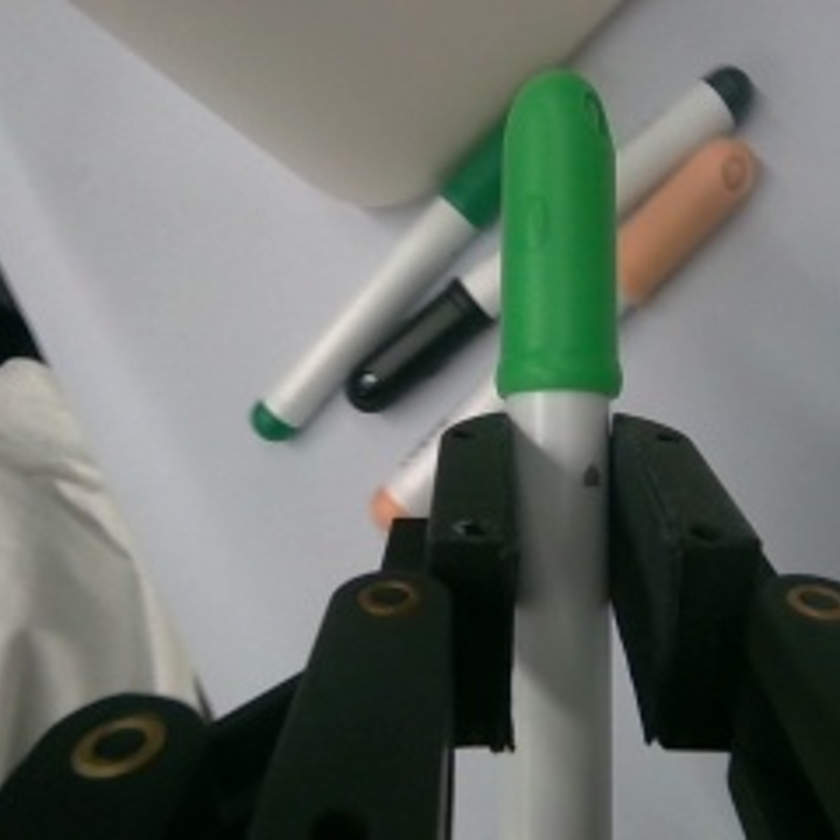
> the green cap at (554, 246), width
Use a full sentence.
The span of the green cap at (554, 246) from edge to edge is 1.5 cm.
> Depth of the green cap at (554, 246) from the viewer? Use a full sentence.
The estimated depth of the green cap at (554, 246) from the camera is 9.8 cm.
